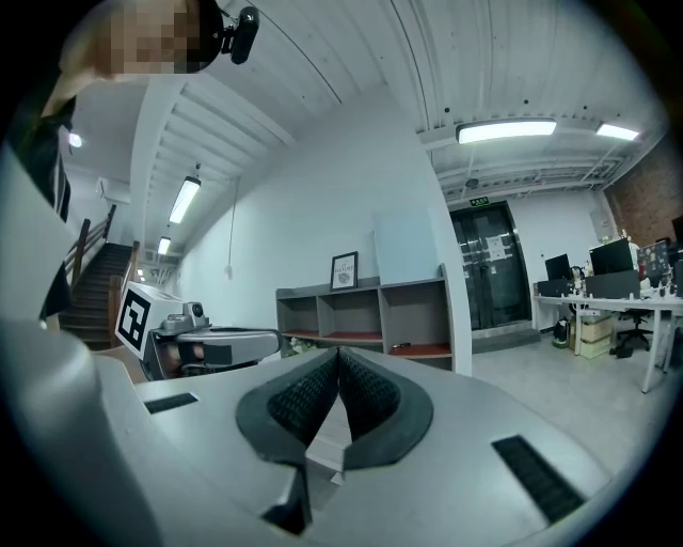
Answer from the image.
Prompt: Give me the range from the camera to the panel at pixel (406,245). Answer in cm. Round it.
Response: 63 centimetres.

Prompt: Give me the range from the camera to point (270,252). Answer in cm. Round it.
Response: 120 centimetres.

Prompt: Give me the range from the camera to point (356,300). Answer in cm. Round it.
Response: 81 centimetres.

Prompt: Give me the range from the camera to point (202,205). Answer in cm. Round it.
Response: 212 centimetres.

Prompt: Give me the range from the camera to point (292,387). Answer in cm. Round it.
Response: 6 centimetres.

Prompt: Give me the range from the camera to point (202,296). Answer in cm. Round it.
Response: 200 centimetres.

